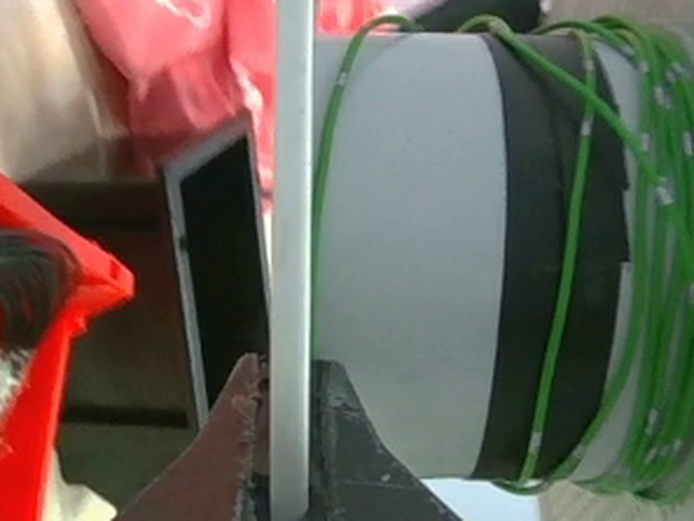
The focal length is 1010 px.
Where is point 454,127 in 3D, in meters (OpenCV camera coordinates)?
(0.016, -0.021, 0.157)

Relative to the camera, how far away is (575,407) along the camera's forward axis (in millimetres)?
159

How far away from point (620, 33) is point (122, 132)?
1.318ft

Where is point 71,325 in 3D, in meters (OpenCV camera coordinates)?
(-0.105, 0.025, 0.378)

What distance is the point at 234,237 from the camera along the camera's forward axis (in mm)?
520

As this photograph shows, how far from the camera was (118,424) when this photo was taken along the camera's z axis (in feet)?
1.476

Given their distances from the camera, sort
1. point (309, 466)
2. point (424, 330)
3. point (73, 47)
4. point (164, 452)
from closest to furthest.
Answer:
point (309, 466) → point (424, 330) → point (164, 452) → point (73, 47)

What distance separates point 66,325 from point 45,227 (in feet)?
0.262

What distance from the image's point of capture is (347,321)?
15.1 centimetres

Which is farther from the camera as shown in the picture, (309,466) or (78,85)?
(78,85)

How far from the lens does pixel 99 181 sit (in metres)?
0.414

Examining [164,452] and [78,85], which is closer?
[164,452]

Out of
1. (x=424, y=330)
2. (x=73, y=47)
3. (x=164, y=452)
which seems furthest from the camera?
(x=73, y=47)

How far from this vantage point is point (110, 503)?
468 millimetres

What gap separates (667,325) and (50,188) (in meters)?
0.326

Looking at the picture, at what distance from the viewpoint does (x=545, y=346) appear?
0.511 feet

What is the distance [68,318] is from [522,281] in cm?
25.2

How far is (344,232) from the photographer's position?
0.495ft

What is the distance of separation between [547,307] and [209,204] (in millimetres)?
376

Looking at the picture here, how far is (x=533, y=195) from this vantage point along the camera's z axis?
0.155 m

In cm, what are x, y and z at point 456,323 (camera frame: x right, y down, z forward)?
(1.6, 0.9, 15.4)

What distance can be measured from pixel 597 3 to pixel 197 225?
1.139ft

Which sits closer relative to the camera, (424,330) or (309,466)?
(309,466)
